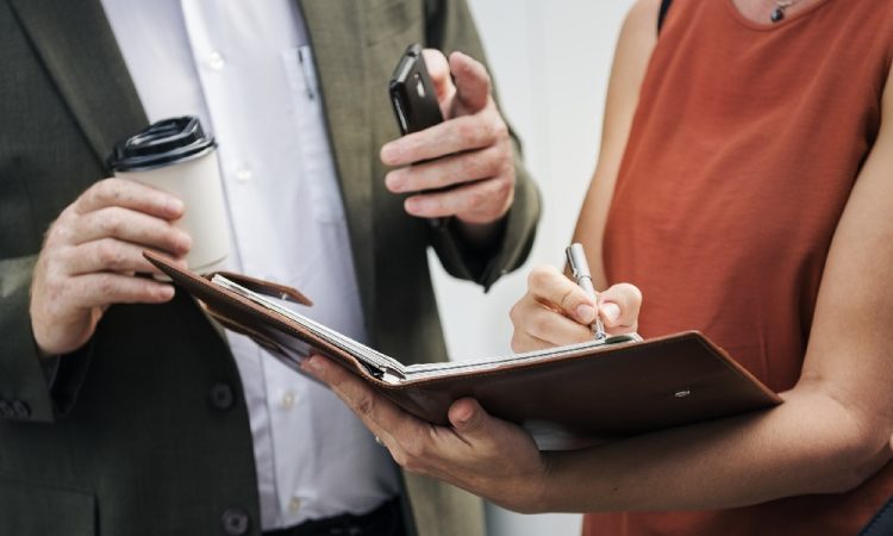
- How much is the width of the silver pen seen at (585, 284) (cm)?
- roughly 1.1 cm
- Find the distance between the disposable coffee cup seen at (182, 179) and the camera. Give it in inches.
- That's 48.6 in.
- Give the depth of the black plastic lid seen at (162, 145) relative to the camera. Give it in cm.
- Looks like 121.9 cm.
